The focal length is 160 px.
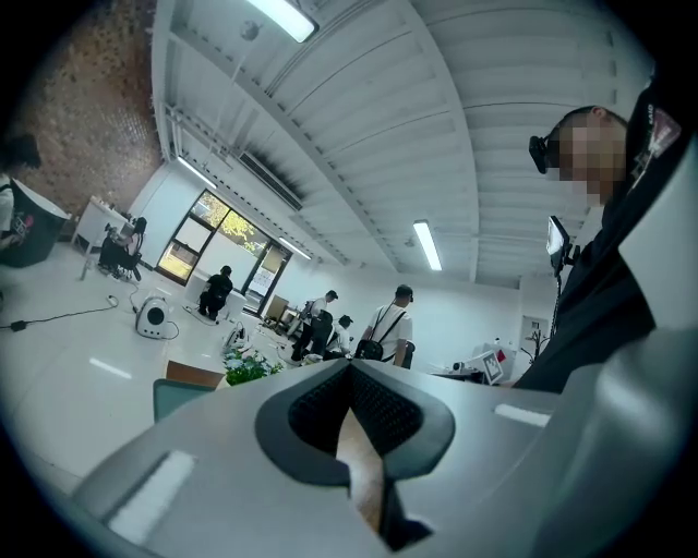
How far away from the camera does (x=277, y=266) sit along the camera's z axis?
5.227 metres

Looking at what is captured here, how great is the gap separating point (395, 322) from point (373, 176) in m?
1.889

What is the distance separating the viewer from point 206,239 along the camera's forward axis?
3865mm

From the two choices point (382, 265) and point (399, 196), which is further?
point (382, 265)

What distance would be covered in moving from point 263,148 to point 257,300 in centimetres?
435.2

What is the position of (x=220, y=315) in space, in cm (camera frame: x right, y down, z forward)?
(-300.8, 88.8, 326.5)

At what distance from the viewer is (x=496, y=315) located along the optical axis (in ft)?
7.964

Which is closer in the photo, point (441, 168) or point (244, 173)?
point (441, 168)

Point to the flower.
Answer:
(249, 367)

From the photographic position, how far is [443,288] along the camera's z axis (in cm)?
324.2

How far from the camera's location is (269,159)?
233.0cm

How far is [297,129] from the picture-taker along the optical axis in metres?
1.618

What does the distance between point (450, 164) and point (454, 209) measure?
2.302 feet

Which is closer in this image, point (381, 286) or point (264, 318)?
point (381, 286)

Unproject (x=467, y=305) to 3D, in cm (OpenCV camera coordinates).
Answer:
(234.9, 55.1, 282.5)

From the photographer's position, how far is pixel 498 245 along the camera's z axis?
2.017 meters

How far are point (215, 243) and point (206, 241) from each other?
0.267 m

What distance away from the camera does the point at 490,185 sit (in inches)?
53.57
